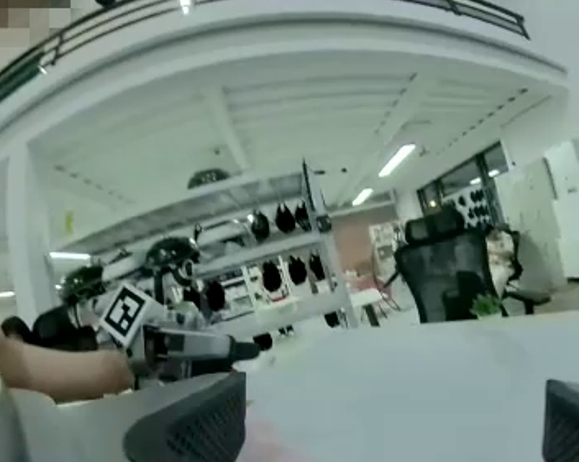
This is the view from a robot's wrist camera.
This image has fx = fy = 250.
(1) The spot at (364, 354) is it farther from camera than the spot at (297, 120)?
1) Yes 2) No
Solution: 2
(2) From the camera's viewpoint, is the spot at (428, 40) closer in than the spot at (222, 163)?
1) Yes 2) No
Solution: 1
(3) Depth order question: does the spot at (197, 261) come after the spot at (440, 449) going away from the camera?
1) No 2) Yes
Solution: 2
(4) Tell me how far into the scene the spot at (466, 61) sits, measured from the camera.
1) 3.22 m 2) 1.56 m 3) 6.61 m
Solution: 2
(5) Quick check: how far is the spot at (364, 354) from the spot at (222, 163)?
1) 33.67 m 2) 3.25 m 3) 15.45 m 4) 7.09 m
Solution: 2
